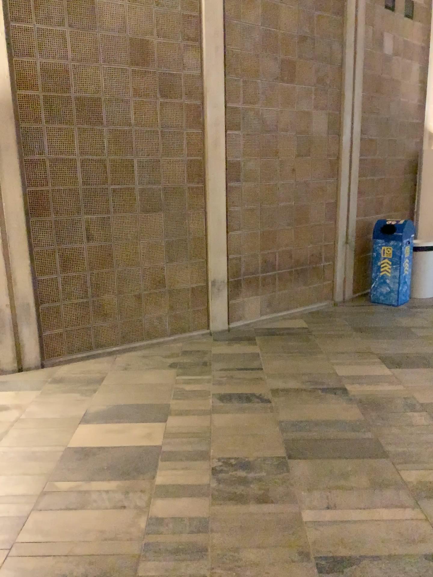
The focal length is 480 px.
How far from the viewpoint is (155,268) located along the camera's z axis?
4680 mm

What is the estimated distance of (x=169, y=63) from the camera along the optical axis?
4355 mm

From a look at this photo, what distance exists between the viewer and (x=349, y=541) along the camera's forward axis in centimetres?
218

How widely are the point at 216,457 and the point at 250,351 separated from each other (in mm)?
1773

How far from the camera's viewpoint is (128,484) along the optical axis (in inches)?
103

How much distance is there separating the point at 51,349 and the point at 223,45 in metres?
3.30

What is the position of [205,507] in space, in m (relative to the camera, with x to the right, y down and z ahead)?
(-0.05, 1.14, 2.42)

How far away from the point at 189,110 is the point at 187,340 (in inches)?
88.5

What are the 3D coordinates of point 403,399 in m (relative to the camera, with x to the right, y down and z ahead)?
(1.38, 0.86, 3.51)

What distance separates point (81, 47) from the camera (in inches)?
156

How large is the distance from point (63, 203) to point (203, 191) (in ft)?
4.50

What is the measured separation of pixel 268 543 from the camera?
7.13 feet

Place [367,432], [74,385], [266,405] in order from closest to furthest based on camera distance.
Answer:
[367,432] → [266,405] → [74,385]

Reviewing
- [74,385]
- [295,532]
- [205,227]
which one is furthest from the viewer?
[205,227]

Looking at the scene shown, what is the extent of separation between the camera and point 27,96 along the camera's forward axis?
3.83 metres

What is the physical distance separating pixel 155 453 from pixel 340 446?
1.13 m

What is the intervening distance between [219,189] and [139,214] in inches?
34.1

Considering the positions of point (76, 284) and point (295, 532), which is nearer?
point (295, 532)

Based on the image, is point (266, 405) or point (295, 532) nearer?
point (295, 532)

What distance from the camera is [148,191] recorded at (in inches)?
177

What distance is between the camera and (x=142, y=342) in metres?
4.75

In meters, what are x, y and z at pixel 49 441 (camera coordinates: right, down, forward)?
(-1.06, 1.02, 3.06)

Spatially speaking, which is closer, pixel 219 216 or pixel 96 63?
pixel 96 63
